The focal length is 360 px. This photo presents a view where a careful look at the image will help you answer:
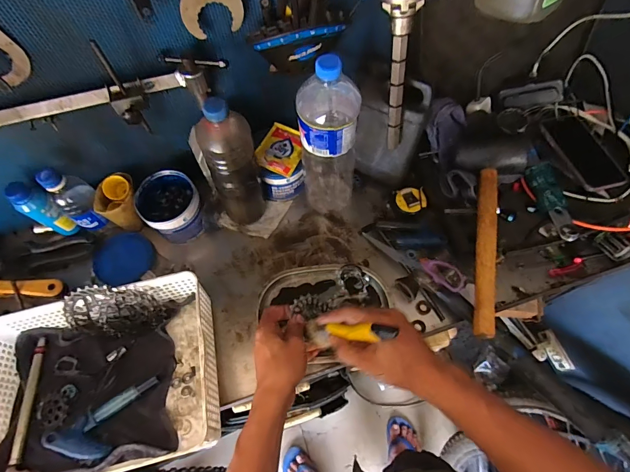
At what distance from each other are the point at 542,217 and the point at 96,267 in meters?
0.770

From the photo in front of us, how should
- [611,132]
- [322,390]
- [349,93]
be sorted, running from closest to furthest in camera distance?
[349,93]
[611,132]
[322,390]

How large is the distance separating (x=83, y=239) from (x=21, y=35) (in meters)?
0.359

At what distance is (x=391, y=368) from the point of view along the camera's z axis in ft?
1.342

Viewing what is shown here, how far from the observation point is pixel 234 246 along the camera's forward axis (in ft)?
2.296

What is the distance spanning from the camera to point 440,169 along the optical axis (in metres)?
0.653

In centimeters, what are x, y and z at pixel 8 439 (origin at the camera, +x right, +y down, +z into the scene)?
(-44.1, 29.2, 52.3)

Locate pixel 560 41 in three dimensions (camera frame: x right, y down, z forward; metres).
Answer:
(0.425, -0.337, 0.629)

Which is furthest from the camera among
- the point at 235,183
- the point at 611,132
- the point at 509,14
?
the point at 611,132

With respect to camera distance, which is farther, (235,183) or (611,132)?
(611,132)

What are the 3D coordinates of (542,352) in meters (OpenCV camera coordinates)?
(0.674, 0.346, 1.079)

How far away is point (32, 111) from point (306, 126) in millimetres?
361

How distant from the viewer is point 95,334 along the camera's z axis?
59.6cm

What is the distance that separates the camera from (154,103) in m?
0.562

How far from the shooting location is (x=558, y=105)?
676mm

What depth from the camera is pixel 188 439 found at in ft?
1.680

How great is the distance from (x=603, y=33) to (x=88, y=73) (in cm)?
83.4

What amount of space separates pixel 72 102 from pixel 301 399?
68.7 cm

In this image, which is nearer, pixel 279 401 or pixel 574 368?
pixel 279 401

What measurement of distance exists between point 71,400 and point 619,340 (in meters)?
1.101

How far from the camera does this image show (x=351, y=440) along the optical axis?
1.235 meters

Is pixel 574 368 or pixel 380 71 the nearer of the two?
pixel 380 71

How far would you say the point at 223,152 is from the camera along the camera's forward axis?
1.602ft
